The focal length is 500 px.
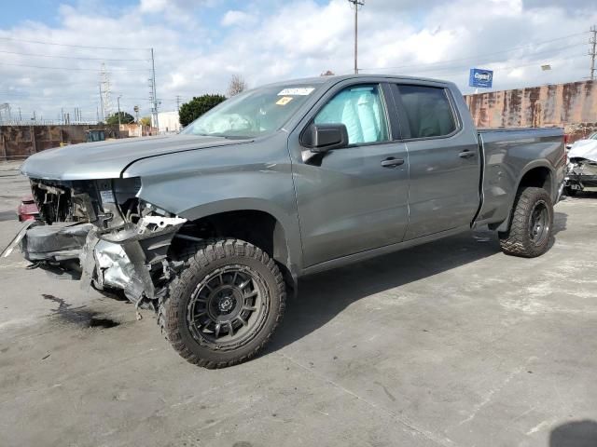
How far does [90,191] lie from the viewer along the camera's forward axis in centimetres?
325

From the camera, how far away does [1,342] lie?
154 inches

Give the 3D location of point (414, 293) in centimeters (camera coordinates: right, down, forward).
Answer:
(110, 67, 477)

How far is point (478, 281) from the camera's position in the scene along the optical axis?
201 inches

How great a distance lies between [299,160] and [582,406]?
7.48 ft

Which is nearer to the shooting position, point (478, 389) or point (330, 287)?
point (478, 389)

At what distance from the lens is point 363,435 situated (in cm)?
264

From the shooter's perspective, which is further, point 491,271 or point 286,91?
point 491,271

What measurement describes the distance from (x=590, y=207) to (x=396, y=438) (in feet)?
29.7

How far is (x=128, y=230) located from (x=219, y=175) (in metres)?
0.65

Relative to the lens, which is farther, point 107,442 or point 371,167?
point 371,167

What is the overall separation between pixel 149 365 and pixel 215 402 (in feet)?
2.38

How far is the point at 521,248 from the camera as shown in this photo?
18.9 feet

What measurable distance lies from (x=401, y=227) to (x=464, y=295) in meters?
1.02

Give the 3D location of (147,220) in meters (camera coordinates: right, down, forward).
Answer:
(-0.91, -0.02, 3.04)

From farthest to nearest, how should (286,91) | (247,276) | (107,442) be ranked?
(286,91) > (247,276) > (107,442)

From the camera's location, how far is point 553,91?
2561 cm

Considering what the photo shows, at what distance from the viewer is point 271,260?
11.5 feet

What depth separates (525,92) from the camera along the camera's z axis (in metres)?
27.3

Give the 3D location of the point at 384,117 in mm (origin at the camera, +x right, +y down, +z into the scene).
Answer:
(726, -890, 4246)

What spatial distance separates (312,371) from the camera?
11.0 ft

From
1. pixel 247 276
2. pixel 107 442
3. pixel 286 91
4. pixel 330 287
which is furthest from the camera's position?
pixel 330 287

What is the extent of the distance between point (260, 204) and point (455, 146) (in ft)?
7.40
